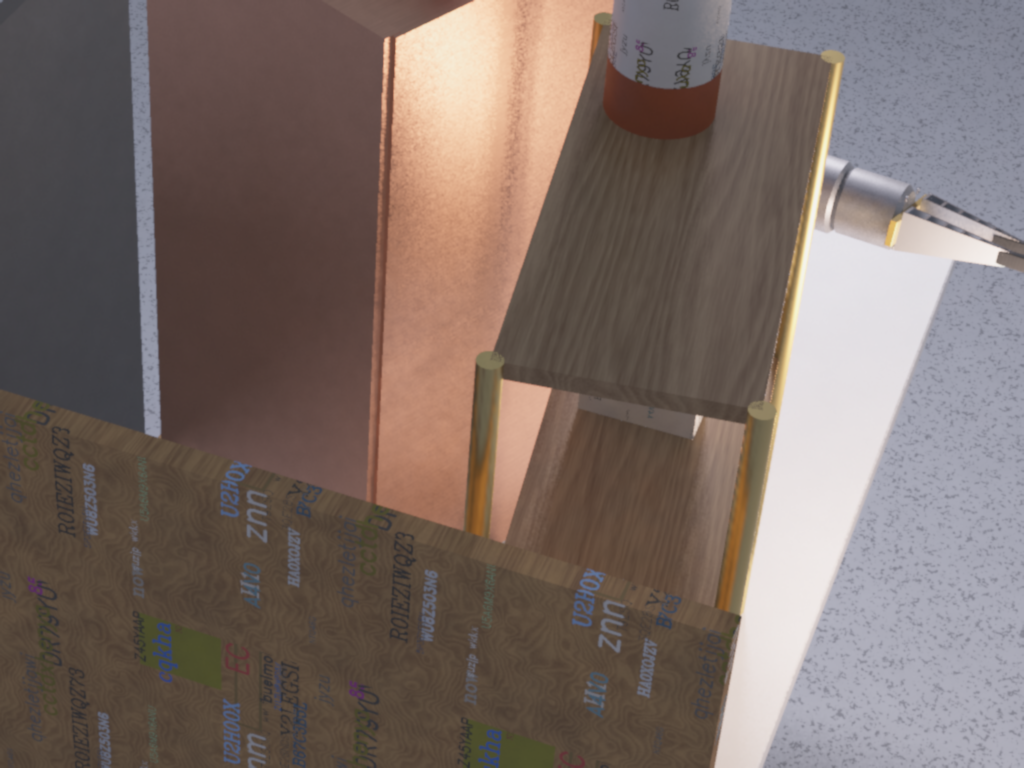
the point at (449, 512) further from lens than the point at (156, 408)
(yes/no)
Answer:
no
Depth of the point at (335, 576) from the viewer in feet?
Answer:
Roughly 5.0 ft.
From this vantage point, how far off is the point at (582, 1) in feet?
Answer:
Somewhere near 5.9 ft.
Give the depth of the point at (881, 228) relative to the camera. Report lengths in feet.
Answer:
It's 6.5 ft away.
